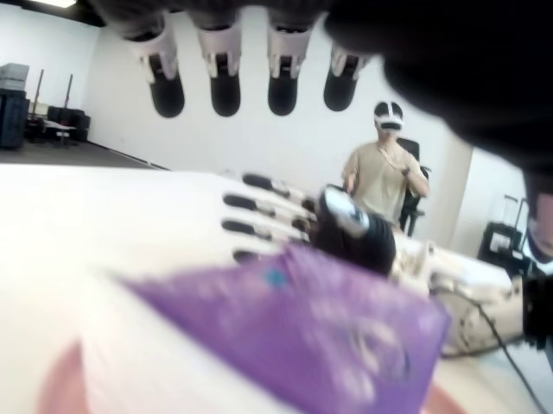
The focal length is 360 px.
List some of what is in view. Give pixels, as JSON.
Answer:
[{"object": "person", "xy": [380, 178]}]

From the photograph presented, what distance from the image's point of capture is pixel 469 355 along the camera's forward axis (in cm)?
27.8

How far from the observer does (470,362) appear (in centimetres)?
26.9

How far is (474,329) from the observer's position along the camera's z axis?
0.259 meters
